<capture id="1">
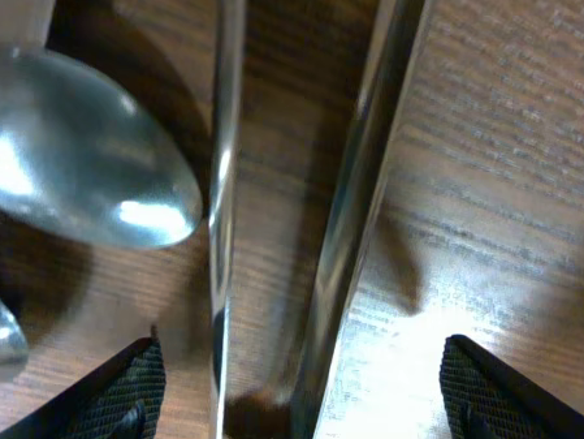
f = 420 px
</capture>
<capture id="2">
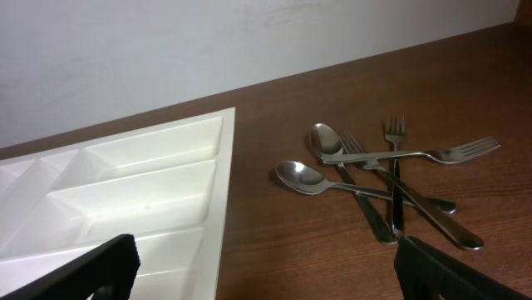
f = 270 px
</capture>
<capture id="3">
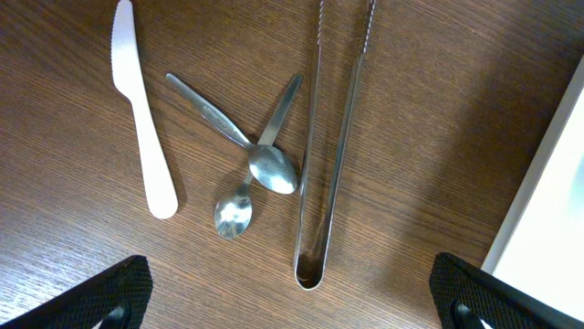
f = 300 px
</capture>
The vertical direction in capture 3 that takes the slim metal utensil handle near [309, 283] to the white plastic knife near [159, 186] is up.
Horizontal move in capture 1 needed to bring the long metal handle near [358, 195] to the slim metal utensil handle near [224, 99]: left.
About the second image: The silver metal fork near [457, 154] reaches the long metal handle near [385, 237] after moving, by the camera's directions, 11.4 cm to the left, 7.7 cm down and 6.1 cm back.
